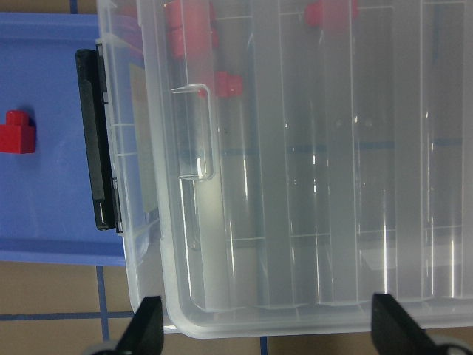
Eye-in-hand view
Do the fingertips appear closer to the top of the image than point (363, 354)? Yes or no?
Yes
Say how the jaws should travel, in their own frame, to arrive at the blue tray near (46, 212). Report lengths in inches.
left by 11.5, down by 1.2, forward by 13.1
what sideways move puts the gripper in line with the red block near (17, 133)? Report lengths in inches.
left by 12.1
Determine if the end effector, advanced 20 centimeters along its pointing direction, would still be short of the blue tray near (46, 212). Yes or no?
Yes
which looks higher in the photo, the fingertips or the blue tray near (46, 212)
The blue tray near (46, 212)
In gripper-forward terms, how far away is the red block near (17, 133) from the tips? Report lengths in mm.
300
